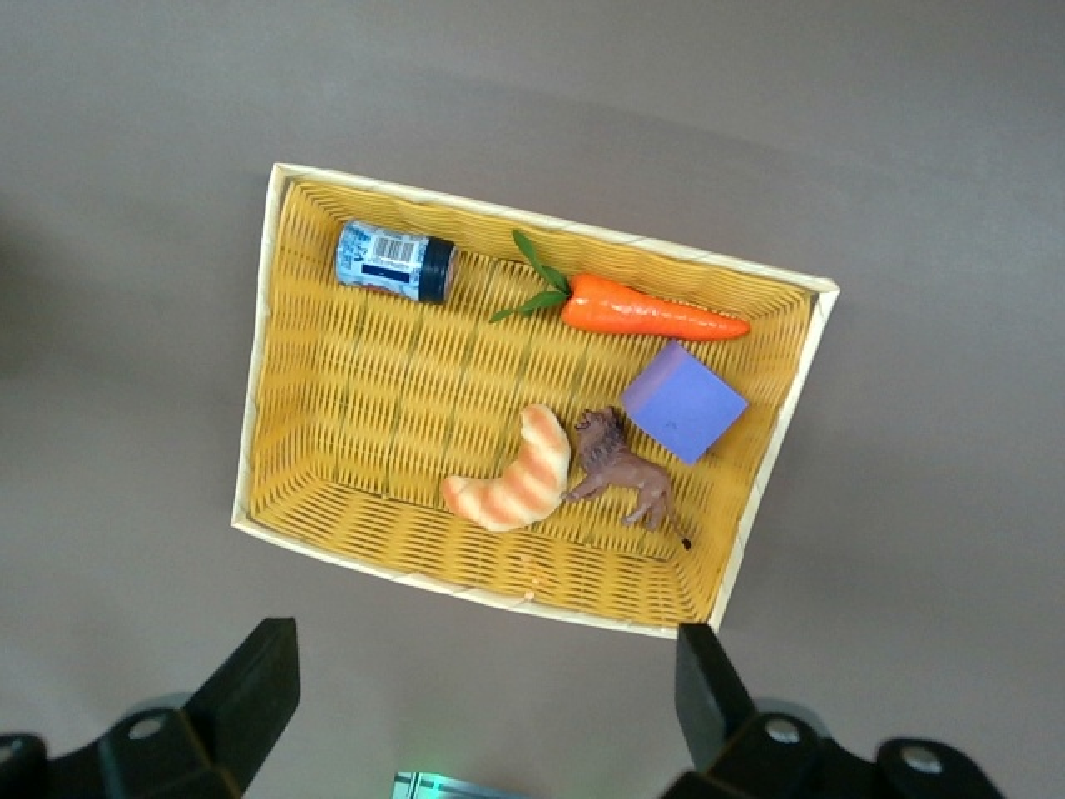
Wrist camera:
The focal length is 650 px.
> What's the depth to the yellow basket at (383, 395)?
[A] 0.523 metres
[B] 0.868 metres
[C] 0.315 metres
[A]
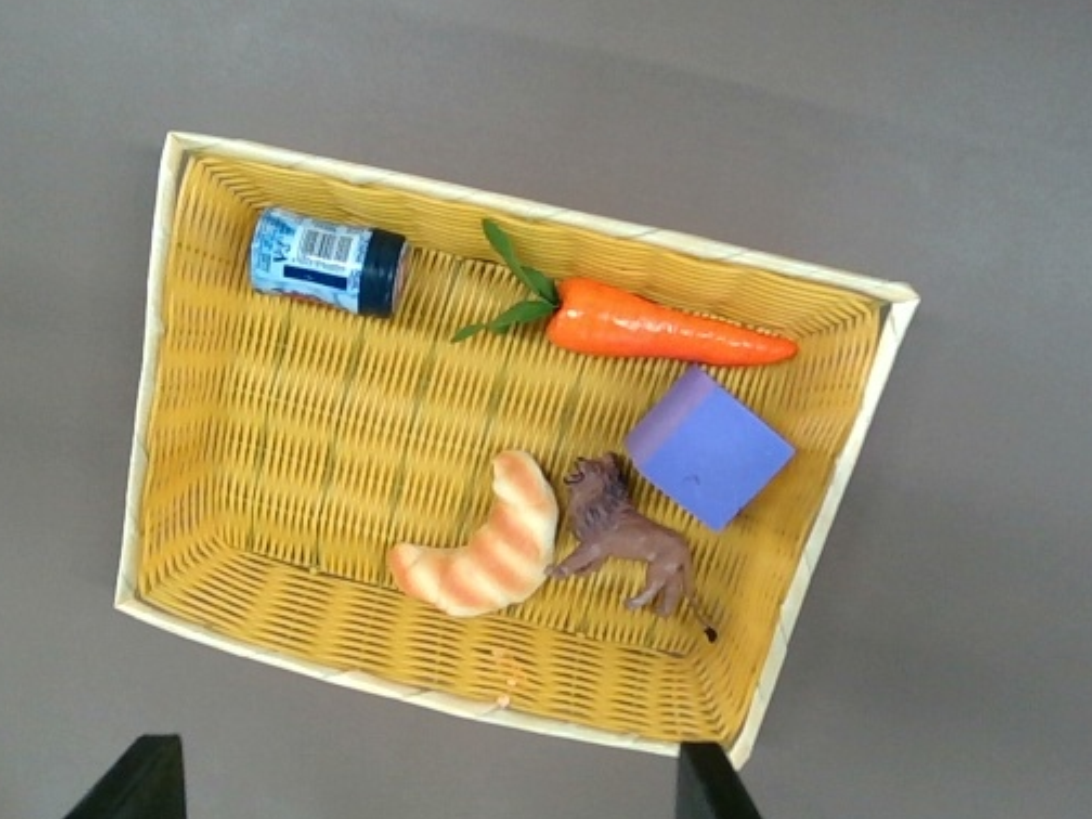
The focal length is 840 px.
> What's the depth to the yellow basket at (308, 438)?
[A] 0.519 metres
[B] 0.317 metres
[A]
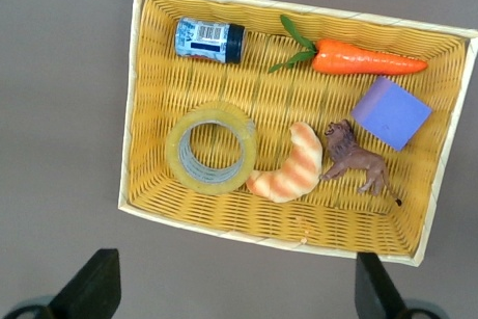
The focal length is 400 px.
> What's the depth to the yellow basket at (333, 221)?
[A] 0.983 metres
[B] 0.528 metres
[B]
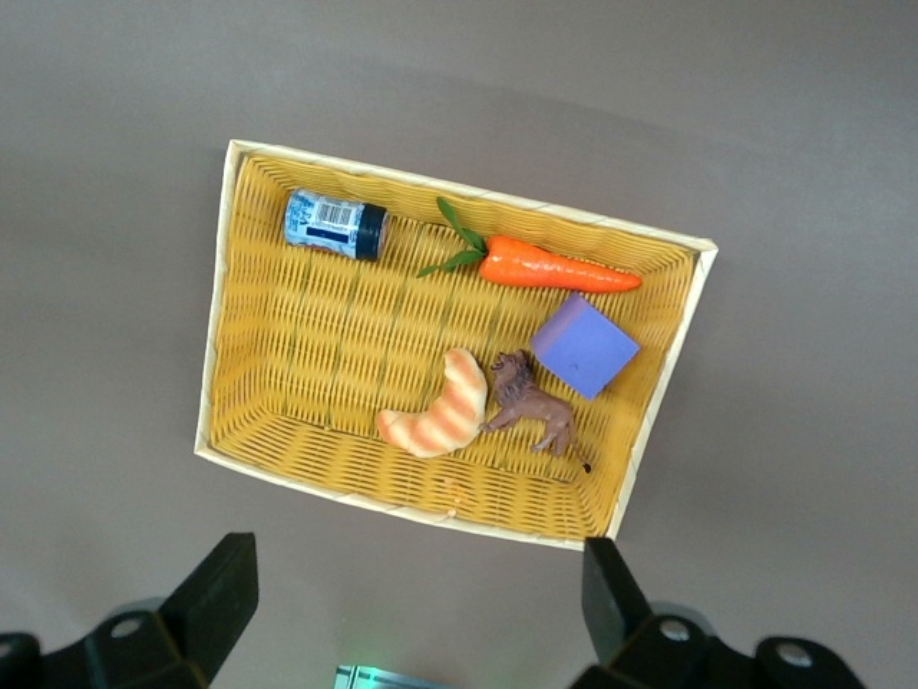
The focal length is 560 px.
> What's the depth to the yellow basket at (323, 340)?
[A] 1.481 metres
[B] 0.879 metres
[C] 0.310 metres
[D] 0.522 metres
[D]
